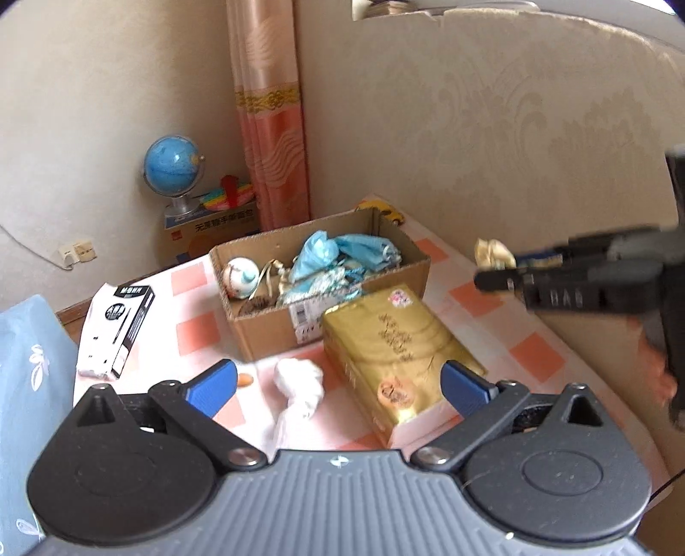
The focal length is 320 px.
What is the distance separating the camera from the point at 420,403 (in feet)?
0.721

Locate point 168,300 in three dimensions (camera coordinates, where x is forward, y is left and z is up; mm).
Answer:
(402, 239, -19)

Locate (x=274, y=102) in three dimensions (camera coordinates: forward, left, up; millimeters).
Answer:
(724, 169, 483)

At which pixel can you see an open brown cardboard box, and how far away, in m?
(274,327), 0.302 m

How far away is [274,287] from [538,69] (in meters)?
0.417

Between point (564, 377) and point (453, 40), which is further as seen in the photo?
point (453, 40)

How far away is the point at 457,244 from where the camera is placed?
1.541 feet

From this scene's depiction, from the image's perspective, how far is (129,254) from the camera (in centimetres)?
112.0

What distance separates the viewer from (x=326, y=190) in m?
0.846

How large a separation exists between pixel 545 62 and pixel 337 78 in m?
0.481

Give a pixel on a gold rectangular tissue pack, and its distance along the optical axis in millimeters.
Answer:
[398,347], 260 millimeters

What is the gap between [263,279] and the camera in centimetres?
41.3

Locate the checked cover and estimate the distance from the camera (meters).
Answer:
(477,322), 0.353 meters

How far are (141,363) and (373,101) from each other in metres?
0.566

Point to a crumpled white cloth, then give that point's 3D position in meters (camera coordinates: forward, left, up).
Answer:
(299, 383), at (0.268, 0.034, -0.083)

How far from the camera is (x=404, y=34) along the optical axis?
1.221 feet

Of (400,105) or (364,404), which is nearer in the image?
(364,404)

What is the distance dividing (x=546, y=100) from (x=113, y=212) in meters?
1.335

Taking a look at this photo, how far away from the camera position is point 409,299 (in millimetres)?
304

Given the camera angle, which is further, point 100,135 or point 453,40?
point 100,135

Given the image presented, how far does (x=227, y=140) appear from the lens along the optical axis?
108.5 cm
